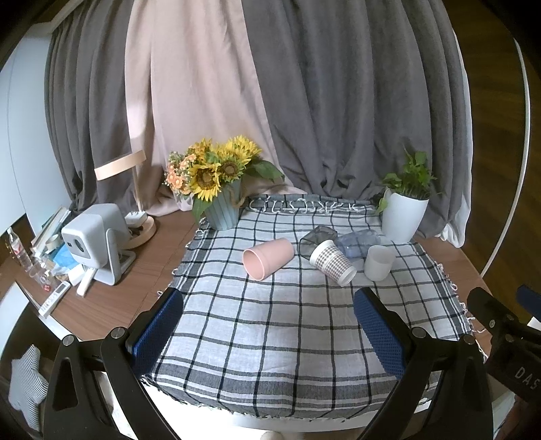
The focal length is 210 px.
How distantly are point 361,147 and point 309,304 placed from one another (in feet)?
1.487

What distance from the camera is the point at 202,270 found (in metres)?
0.482

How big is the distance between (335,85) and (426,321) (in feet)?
2.144

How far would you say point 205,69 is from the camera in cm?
47.3

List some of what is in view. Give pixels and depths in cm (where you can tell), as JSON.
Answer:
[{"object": "checked cloth", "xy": [271, 322], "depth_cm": 36.1}, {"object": "white plant pot", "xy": [404, 217], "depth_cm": 48.0}, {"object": "pink cup", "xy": [268, 258], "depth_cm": 42.6}, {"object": "dark glass", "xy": [316, 237]}, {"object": "white cup", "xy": [379, 262], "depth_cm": 39.1}, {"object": "small projector", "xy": [93, 244], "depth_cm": 35.6}]

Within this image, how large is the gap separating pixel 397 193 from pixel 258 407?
1.844ft

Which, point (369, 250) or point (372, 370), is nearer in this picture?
point (372, 370)

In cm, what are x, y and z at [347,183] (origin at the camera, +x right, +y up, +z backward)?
(26.8, 15.5, -65.0)

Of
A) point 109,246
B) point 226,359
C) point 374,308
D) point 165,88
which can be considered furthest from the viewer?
point 165,88

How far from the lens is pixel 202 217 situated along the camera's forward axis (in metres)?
0.704

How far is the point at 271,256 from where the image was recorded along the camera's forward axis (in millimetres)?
434

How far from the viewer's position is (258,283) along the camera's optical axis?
0.444 m

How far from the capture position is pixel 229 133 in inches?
23.88

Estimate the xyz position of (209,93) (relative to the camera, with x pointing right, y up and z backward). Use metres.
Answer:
(-0.179, 0.418, -0.524)

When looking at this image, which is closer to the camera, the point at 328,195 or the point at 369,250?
the point at 369,250

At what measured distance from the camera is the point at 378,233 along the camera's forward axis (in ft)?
1.906

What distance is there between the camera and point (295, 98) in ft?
1.621

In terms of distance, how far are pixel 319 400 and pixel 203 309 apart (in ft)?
0.911
